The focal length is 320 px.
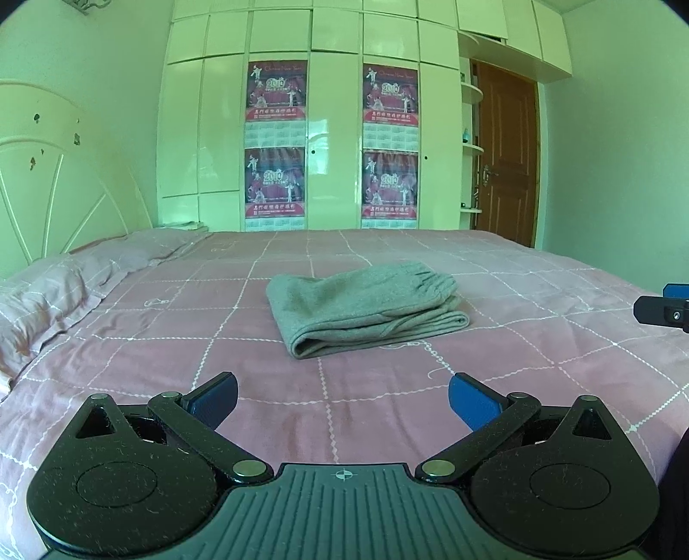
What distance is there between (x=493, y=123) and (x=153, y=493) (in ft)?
10.325

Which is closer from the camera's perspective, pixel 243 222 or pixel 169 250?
pixel 169 250

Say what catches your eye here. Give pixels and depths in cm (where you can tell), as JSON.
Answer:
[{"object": "white wardrobe", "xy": [336, 129], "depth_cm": 184.3}, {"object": "brown door", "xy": [508, 155], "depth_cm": 248.5}, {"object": "pink checked bed", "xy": [172, 358], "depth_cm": 38.2}, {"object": "white headboard", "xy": [52, 172]}]

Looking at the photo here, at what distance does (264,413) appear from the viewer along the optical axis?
29.4cm

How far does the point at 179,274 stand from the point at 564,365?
817 mm

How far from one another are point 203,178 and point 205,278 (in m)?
1.410

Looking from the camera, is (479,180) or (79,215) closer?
(79,215)

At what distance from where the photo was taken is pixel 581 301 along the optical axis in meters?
0.580

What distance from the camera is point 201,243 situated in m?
1.208

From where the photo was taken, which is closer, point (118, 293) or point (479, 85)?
point (118, 293)

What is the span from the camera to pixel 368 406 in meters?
0.311

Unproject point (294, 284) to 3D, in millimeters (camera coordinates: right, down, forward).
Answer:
(-79, -28, 545)

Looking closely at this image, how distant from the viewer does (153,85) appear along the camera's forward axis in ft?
4.539

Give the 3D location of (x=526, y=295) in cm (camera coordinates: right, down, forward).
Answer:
(40.8, -1.2, 62.6)

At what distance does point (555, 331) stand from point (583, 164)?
8.831ft

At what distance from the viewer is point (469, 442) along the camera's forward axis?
0.070 m

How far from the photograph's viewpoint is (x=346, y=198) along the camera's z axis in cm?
201.5

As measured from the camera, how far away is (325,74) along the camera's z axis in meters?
1.684
